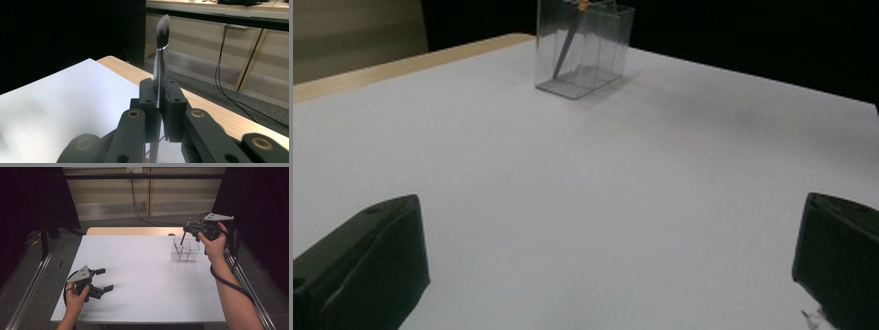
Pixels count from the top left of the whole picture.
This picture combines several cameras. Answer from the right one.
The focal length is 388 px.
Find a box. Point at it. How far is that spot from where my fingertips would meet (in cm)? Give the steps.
Where the fingertips would meet: at (604, 209), depth ≈ 11.4 cm
Box: at (586, 45), depth ≈ 40.5 cm
Forward = object depth - fingertip depth = 40.5 - 11.4 = 29.1 cm
Right of the fingertips ≈ 0.6 cm
Down from the fingertips ≈ -15.3 cm
Distance = sqrt(forward^2 + right^2 + down^2) = sqrt(29.1^2 + 0.6^2 + (-15.3)^2) = 32.9 cm
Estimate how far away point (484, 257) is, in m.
0.220
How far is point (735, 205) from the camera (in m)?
0.289
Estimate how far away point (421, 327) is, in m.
0.179
